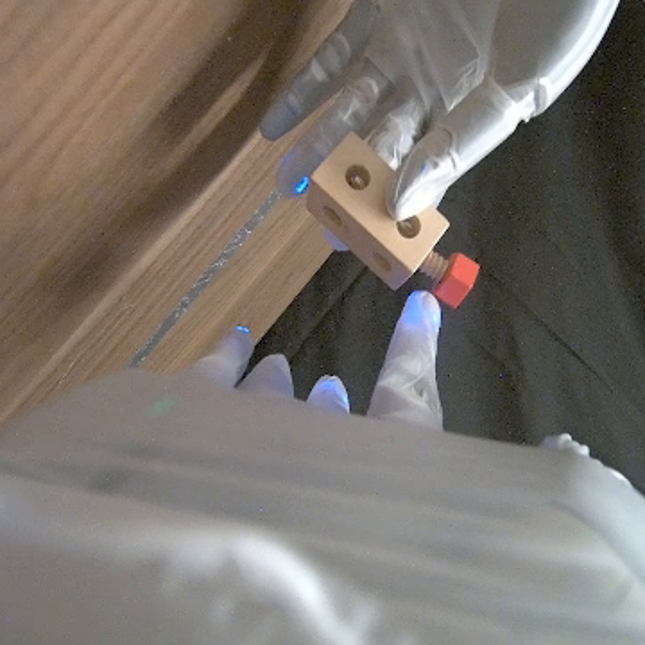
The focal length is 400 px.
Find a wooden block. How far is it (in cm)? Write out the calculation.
Location: (352, 180)
Endpoints: (323, 164), (423, 258)
Size in the image = √((423 - 323)² + (258 - 164)²) = 137 px
True size ≈ 5.9 cm
Distance = focal length × true size / size in the image = 400 × 5.9 / 137 = 17.2 cm
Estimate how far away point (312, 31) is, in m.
0.26
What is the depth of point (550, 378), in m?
0.61
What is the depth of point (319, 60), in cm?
22.4
